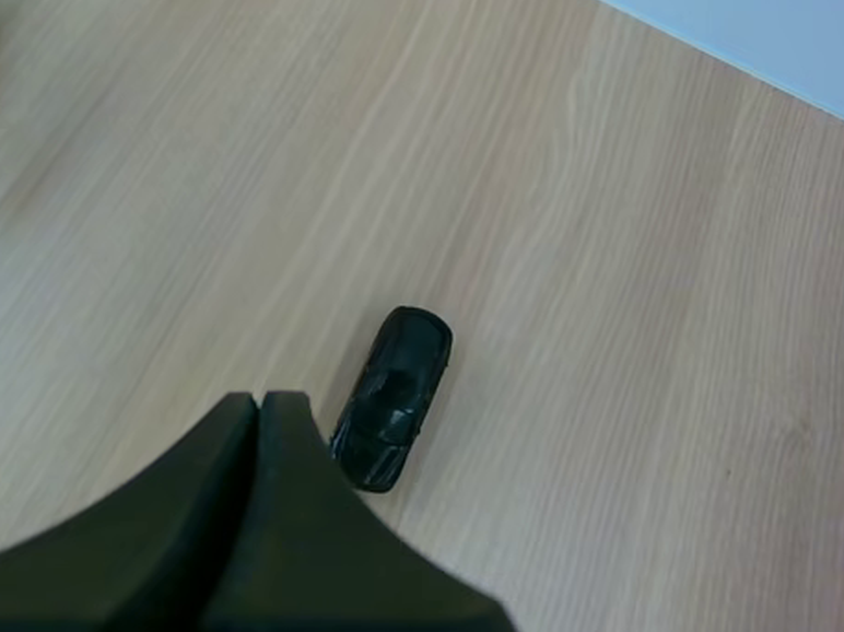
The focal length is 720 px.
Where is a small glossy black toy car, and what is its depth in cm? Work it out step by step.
Location: (397, 387)
Opposite edges: (358, 385), (424, 414)
Apparent size = sqrt((424 - 358)**2 + (414 - 385)**2) = 72 px
Physical size ~ 2.6 cm
Distance from the camera = focal length * physical size / apparent size = 720 * 2.6 / 72 = 26.0 cm
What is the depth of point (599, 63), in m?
0.35
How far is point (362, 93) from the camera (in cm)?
32.0
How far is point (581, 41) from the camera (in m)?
0.35
